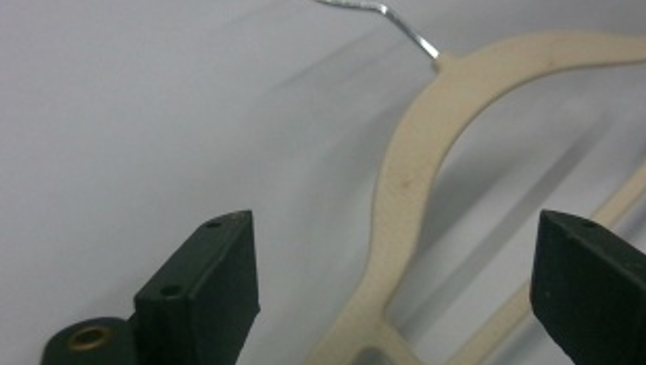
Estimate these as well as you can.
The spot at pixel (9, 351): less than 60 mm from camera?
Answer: No.
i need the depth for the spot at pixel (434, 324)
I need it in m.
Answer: 0.147
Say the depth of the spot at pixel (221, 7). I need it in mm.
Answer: 244
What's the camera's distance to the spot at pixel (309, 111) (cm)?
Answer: 20.3
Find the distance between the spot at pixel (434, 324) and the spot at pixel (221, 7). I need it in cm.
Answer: 19.0
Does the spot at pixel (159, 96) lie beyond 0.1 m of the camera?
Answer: Yes.
